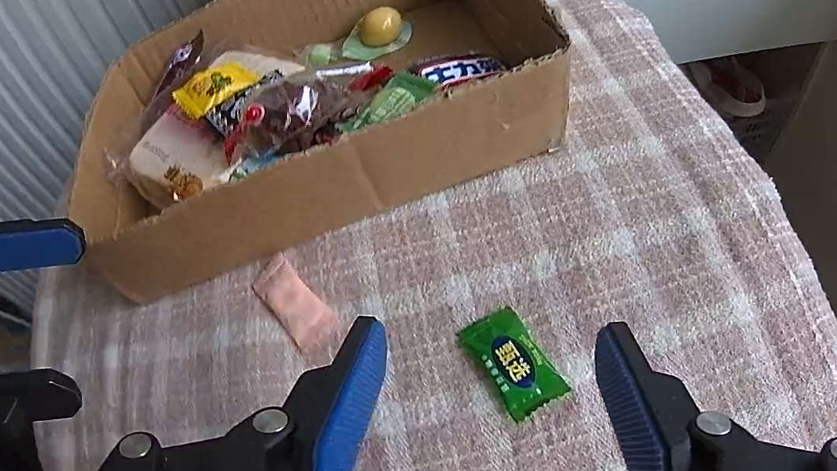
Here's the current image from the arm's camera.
Picture this frame reflected across its vertical center line. On which side of the yellow packet located at 206,89, right or left, does the green candy packet located at 498,340 land?
Answer:
Left
An arrow drawn on the photo from the green candy packet located at 498,340 to the yellow packet located at 206,89 points which way horizontally, right or left?
Answer:
Left
